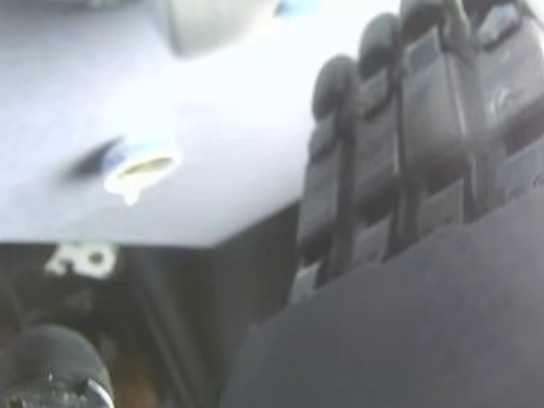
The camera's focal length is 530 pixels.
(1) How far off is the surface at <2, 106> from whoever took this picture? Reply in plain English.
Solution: About 9.0 in from the camera.
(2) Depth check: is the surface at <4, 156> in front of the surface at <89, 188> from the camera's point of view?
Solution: Yes
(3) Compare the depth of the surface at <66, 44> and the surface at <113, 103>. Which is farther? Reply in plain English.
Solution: The surface at <113, 103> is farther.
